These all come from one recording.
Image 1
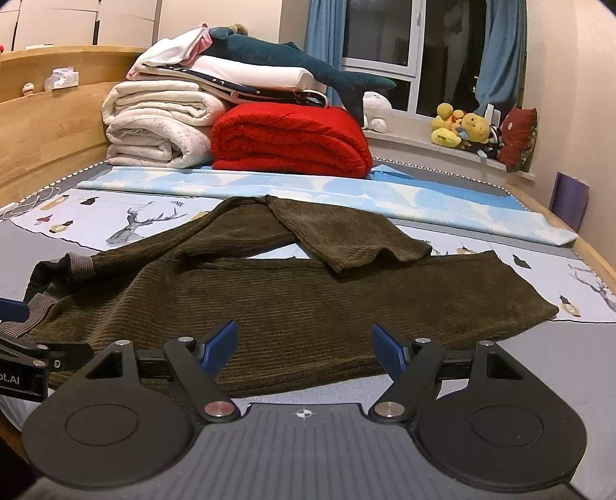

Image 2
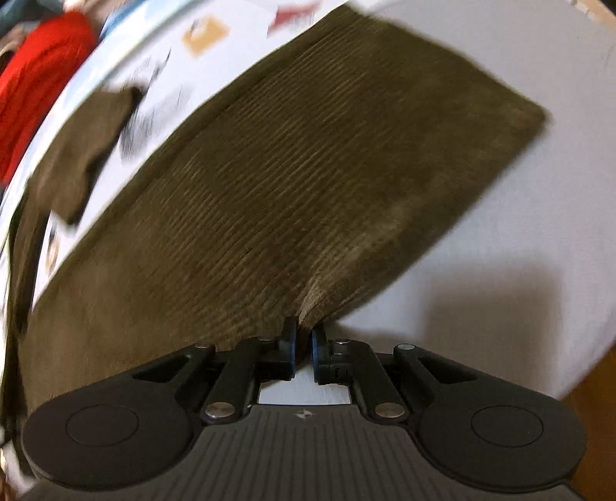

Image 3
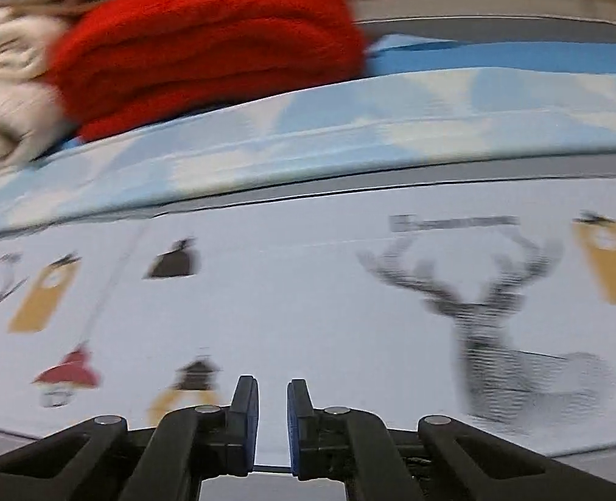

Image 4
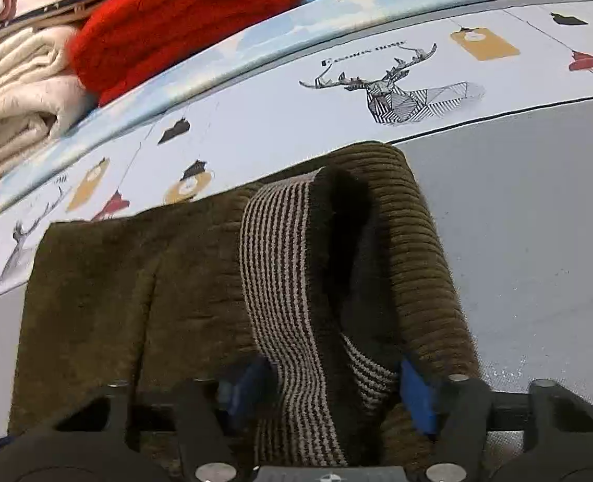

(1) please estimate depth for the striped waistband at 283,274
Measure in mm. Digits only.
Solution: 151
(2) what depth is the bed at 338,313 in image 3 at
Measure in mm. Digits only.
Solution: 388
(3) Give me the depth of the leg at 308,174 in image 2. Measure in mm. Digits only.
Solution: 181
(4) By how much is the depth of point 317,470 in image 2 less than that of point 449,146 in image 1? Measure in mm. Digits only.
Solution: 1220
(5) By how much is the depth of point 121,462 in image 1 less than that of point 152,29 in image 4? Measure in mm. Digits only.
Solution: 739
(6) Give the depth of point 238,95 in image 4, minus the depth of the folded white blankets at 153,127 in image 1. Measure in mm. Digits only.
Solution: -352
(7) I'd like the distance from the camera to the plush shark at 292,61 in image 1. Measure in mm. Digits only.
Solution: 949
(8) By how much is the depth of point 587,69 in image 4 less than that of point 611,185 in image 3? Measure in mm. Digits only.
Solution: 136
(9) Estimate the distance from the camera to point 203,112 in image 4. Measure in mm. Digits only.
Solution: 564
